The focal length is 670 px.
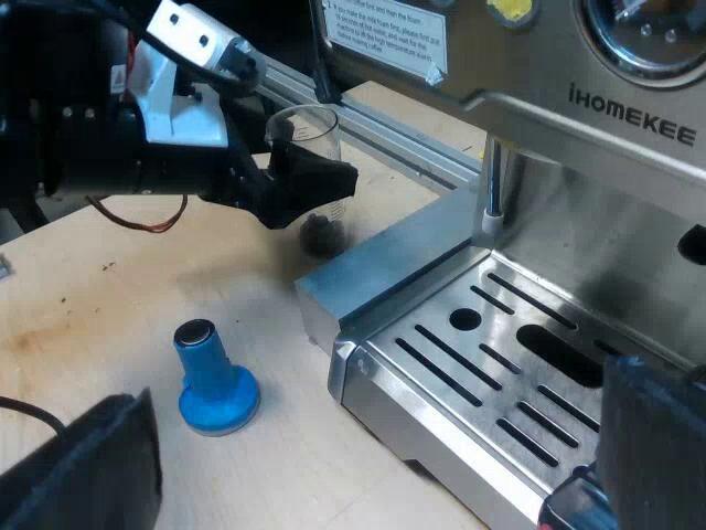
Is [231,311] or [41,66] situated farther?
[231,311]

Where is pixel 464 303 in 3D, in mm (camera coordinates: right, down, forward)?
(62, 16, 411)

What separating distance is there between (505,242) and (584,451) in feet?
0.479

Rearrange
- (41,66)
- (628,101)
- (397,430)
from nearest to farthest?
(628,101) < (41,66) < (397,430)

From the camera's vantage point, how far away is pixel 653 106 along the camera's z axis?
17.4cm

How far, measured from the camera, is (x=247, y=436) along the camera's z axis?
1.386ft

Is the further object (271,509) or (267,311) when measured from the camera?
(267,311)

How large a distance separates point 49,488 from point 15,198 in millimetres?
316

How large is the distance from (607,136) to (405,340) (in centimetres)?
22.2

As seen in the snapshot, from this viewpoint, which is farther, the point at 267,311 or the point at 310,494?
the point at 267,311

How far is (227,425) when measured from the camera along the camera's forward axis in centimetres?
42.0

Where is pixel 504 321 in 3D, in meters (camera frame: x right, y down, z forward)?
(0.083, 0.026, 0.397)

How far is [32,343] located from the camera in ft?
1.664

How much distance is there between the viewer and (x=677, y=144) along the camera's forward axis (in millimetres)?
173

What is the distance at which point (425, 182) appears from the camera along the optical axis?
1.979 feet

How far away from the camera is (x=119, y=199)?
0.643 meters

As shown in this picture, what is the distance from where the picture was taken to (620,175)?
0.633 ft

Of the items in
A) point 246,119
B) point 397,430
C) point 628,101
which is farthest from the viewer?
point 246,119

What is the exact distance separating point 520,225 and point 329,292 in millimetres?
128

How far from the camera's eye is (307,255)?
550mm

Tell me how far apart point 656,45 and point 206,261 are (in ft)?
1.455

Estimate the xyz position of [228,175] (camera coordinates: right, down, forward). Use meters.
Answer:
(-0.085, -0.064, 0.426)

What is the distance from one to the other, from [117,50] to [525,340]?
10.79 inches
